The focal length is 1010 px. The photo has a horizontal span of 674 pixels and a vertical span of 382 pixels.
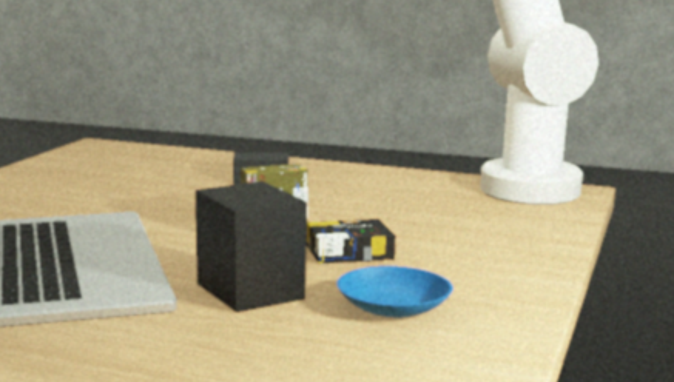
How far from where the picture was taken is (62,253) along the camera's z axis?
105.5cm

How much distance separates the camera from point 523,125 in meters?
1.335

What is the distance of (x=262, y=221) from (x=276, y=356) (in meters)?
0.142

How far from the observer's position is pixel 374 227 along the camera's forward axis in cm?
111.8

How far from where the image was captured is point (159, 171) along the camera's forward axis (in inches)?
57.72

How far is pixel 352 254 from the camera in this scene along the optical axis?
3.562ft

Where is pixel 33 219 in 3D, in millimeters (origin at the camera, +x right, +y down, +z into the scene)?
(-359, 33, 1177)

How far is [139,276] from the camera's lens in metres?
0.994

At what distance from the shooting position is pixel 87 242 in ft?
3.595

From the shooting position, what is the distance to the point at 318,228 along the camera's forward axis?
1108 millimetres

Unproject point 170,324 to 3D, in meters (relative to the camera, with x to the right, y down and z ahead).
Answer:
(-0.151, 0.121, 0.907)

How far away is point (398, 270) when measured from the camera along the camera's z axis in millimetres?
1004

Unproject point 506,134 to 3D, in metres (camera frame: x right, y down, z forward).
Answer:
(0.224, -0.074, 1.365)
